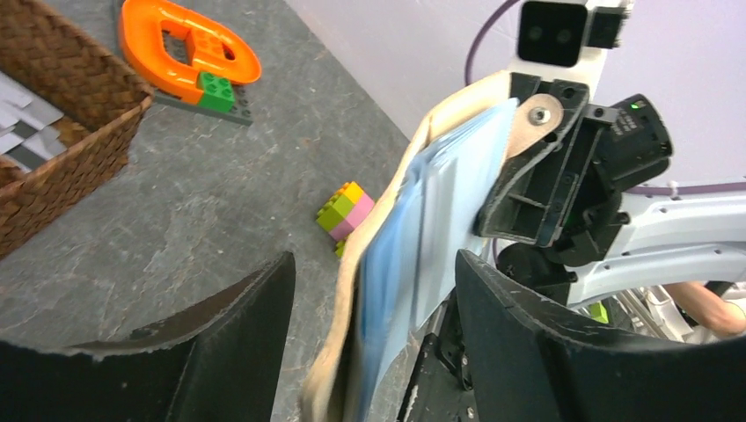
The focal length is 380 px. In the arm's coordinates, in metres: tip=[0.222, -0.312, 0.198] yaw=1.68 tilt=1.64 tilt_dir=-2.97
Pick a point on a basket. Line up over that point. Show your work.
Basket: pixel (55, 61)
Going straight down, the gripper lands at: (374, 259)
Gap right in the image ~ -0.177 m
Gap up in the image ~ 0.170 m
Image right, in the arm's axes = (cos(yaw), sin(yaw)) = (cos(1.68), sin(1.68)) = (-0.109, 0.994)
Image up, in the arm's axes = (-sin(yaw), cos(yaw)) = (-0.994, -0.109)
Move = gap right * image right + gap up * image up = -0.177 * (-0.109, 0.994) + 0.170 * (-0.994, -0.109) = (-0.150, -0.194) m
Goal = tip + move = (0.222, -0.312) + (-0.150, -0.194) = (0.072, -0.506) m
Distance to move = sqrt((-0.150)**2 + (-0.194)**2) = 0.245 m
Lined up before the move (within 0.02 m)? 0.245 >= 0.02, so no
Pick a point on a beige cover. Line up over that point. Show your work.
Beige cover: pixel (449, 109)
Going straight down, the gripper lands at: (374, 259)
Gap right in the image ~ -0.007 m (measured in the arm's xy plane; from this camera angle, the point appears right of the landing spot)
Gap up in the image ~ 0.033 m
Image right, in the arm's axes = (cos(yaw), sin(yaw)) = (cos(1.68), sin(1.68)) = (-0.109, 0.994)
Image up, in the arm's axes = (-sin(yaw), cos(yaw)) = (-0.994, -0.109)
Move = gap right * image right + gap up * image up = -0.007 * (-0.109, 0.994) + 0.033 * (-0.994, -0.109) = (-0.032, -0.011) m
Goal = tip + move = (0.222, -0.312) + (-0.032, -0.011) = (0.190, -0.323) m
Distance to move = sqrt((-0.032)**2 + (-0.011)**2) = 0.034 m
Lined up before the move (within 0.02 m)? 0.034 >= 0.02, so no
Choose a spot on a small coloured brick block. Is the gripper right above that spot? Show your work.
Small coloured brick block: pixel (218, 98)
Going straight down, the gripper lands at: (374, 259)
Gap right in the image ~ -0.078 m
Gap up in the image ~ 0.259 m
Image right, in the arm's axes = (cos(yaw), sin(yaw)) = (cos(1.68), sin(1.68)) = (-0.109, 0.994)
Image up, in the arm's axes = (-sin(yaw), cos(yaw)) = (-0.994, -0.109)
Move = gap right * image right + gap up * image up = -0.078 * (-0.109, 0.994) + 0.259 * (-0.994, -0.109) = (-0.249, -0.106) m
Goal = tip + move = (0.222, -0.312) + (-0.249, -0.106) = (-0.027, -0.418) m
Distance to move = sqrt((-0.249)**2 + (-0.106)**2) = 0.271 m
Lined up (within 0.02 m)? 0.271 >= 0.02, so no
